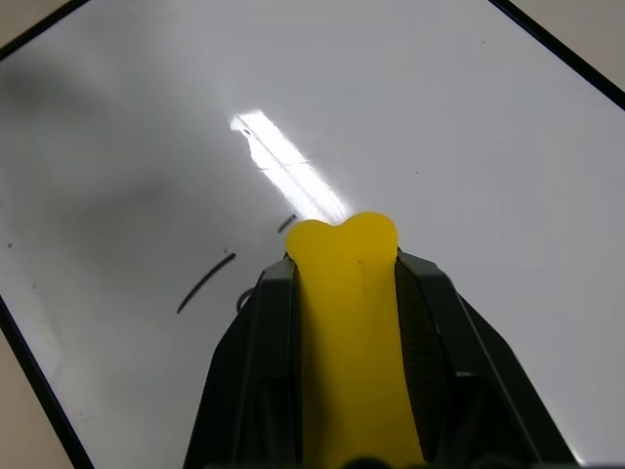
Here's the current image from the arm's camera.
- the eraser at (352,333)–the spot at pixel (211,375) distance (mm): 36
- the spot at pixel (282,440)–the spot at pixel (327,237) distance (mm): 48
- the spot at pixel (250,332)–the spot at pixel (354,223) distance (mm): 43
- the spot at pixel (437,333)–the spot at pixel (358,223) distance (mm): 39
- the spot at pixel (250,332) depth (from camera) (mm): 69
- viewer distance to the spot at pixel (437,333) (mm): 67
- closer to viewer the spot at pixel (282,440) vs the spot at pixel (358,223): spot at pixel (282,440)
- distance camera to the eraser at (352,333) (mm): 89
